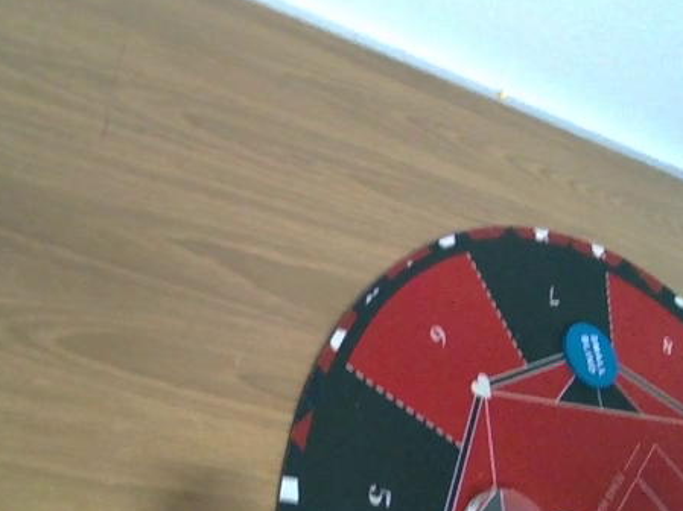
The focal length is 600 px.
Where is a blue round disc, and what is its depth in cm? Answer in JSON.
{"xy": [589, 352], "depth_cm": 42.7}
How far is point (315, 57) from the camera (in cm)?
43.8
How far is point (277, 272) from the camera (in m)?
0.36
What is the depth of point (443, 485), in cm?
34.7
